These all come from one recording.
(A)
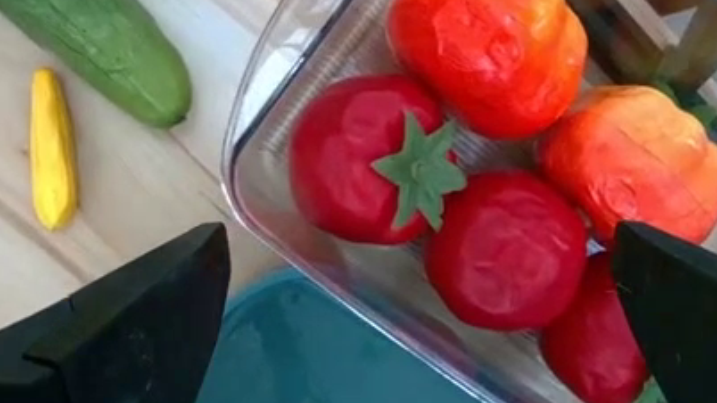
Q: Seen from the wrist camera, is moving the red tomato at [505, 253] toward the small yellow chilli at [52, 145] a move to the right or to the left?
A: Left
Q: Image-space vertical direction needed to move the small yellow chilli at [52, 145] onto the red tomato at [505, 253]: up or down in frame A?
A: Down
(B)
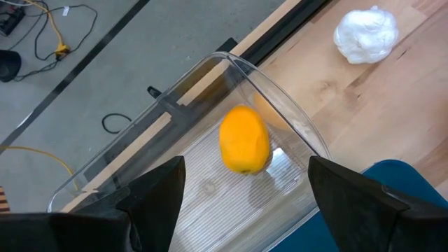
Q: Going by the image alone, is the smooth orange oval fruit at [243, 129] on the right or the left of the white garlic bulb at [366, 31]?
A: Left
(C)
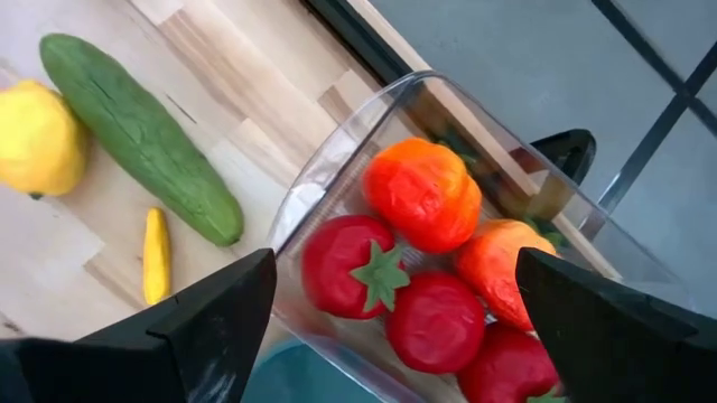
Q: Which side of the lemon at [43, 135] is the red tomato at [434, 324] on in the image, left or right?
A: Right
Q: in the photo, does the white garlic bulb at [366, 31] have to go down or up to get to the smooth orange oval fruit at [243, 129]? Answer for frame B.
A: Down
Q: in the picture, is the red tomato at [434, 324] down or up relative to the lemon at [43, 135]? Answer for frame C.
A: Down
